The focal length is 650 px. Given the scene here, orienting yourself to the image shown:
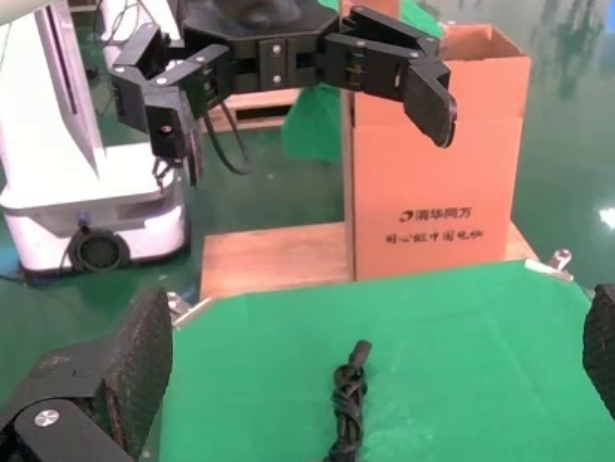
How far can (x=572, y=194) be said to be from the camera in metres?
1.978

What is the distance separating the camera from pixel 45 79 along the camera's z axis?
6.350ft

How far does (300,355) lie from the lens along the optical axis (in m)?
0.810

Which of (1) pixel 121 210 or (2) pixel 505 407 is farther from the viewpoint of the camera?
(1) pixel 121 210

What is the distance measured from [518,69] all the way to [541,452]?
927mm

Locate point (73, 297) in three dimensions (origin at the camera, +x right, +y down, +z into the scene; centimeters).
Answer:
(-72.3, 20.8, 204.2)

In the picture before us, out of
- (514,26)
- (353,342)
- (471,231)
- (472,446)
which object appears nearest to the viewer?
(472,446)

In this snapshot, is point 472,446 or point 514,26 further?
point 514,26

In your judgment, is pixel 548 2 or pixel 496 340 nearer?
pixel 496 340

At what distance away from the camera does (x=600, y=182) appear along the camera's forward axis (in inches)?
80.14

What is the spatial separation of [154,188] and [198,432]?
57.63 inches

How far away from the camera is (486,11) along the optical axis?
12.045 feet

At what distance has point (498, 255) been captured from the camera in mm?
1587

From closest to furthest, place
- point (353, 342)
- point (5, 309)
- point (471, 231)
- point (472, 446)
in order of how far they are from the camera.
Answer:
point (472, 446) < point (353, 342) < point (471, 231) < point (5, 309)

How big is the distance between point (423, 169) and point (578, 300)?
25.67 inches

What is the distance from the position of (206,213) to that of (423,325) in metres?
1.624

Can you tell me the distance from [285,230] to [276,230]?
0.149 ft

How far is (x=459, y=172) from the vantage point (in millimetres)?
1471

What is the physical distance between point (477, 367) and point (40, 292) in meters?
1.667

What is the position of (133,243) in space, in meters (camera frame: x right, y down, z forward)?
(-0.566, 0.044, 2.152)

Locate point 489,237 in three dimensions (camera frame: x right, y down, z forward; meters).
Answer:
(0.442, 0.017, 1.563)

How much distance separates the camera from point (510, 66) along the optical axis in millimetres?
1357

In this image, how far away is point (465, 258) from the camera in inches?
62.75
